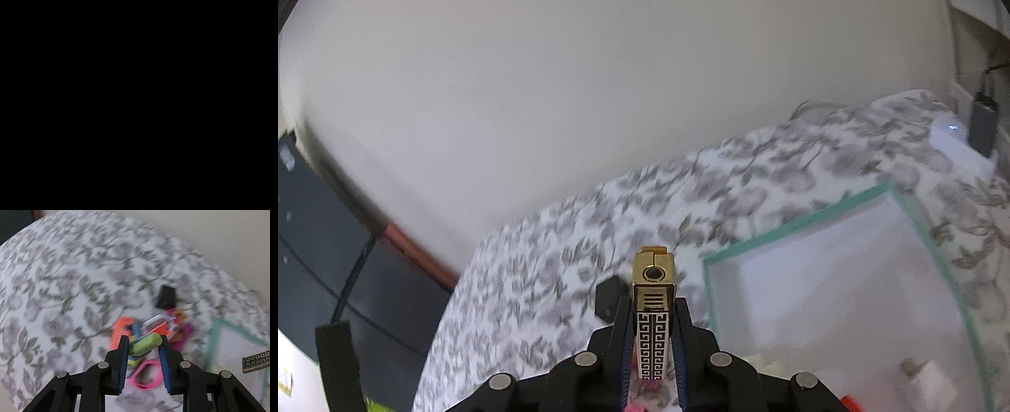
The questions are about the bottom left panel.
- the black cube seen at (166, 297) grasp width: 4.2 centimeters.
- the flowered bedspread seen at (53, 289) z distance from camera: 27.8 centimeters.
